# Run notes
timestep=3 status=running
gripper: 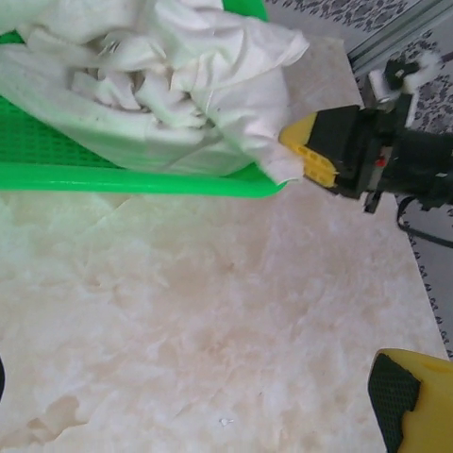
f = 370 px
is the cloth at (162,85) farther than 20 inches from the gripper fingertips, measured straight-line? no
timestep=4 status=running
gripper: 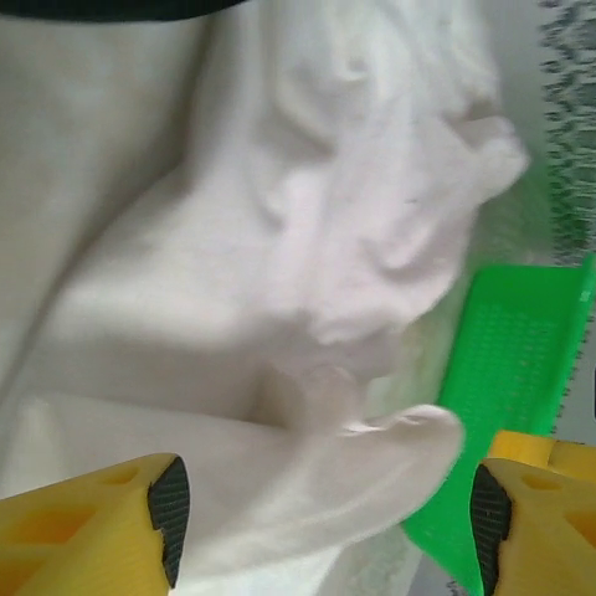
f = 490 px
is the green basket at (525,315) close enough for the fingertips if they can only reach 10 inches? no
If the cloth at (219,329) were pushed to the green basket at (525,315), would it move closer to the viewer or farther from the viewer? farther
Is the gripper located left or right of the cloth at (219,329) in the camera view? right
